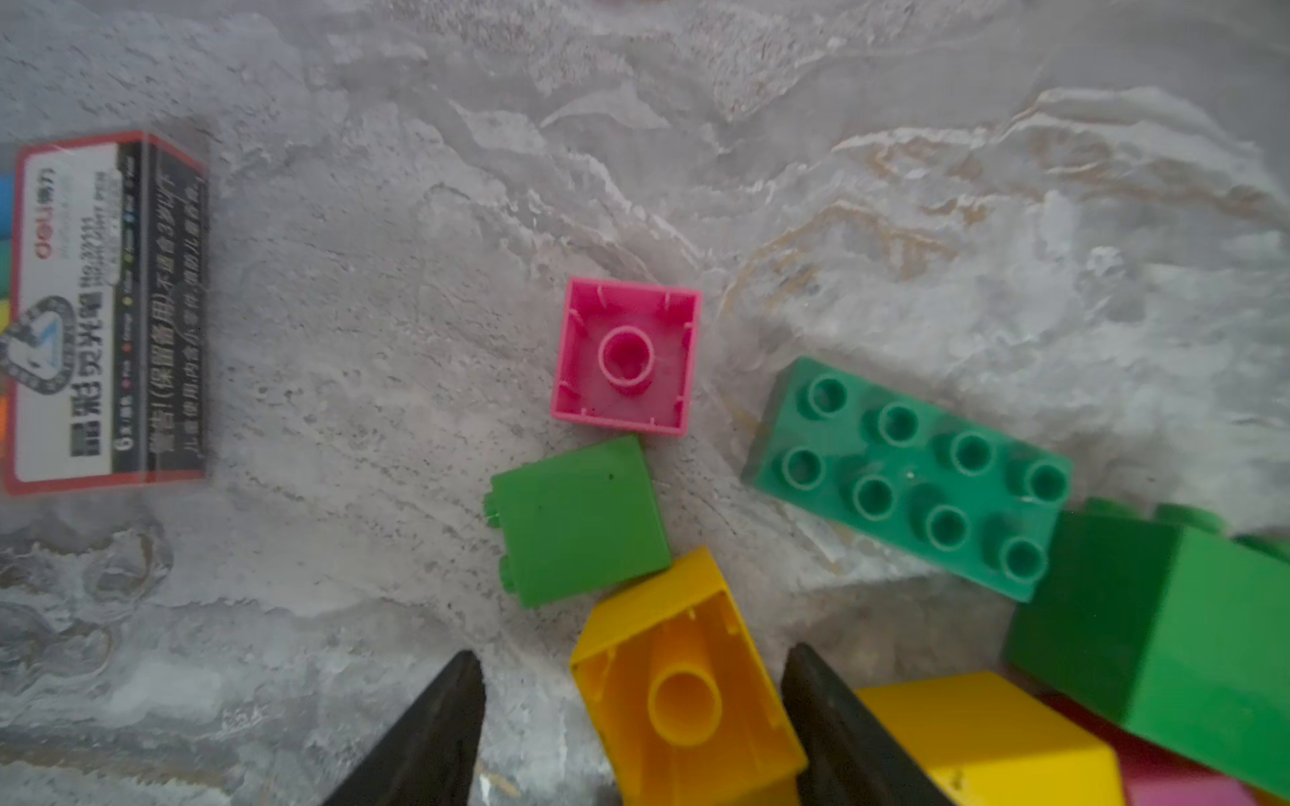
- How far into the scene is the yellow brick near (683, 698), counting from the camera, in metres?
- It's about 0.083 metres away.
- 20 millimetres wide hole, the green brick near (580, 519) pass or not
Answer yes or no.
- no
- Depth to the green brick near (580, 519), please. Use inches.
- Maybe 4.3 inches.
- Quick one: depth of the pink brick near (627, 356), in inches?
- About 4.4 inches from the camera.
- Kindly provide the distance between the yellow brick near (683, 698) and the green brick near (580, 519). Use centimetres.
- Just about 4.3 centimetres.
